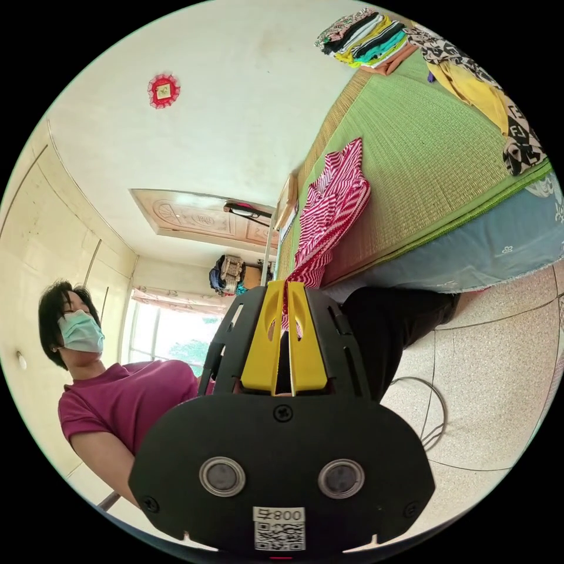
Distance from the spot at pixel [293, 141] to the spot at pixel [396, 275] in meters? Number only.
1.16
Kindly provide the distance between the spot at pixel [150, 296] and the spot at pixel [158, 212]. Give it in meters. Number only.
1.97
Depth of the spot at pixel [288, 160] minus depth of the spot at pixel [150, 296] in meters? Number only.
-1.76
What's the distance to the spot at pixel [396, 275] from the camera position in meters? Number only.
0.29
